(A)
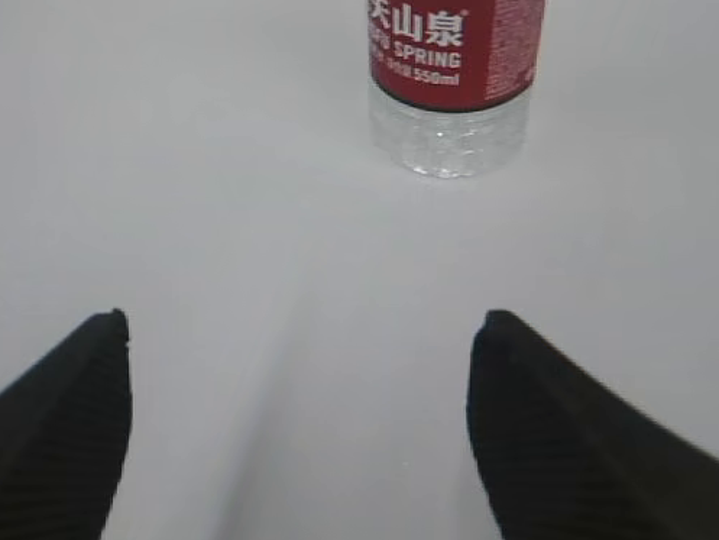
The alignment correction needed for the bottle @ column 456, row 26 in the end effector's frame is 55 mm right and 26 mm up.
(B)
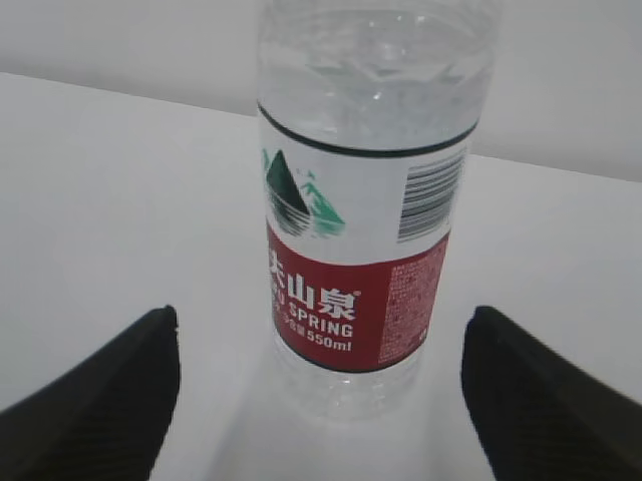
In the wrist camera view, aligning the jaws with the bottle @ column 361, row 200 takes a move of 12 mm right and 25 mm up.
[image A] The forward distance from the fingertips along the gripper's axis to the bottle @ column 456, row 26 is 131 mm.
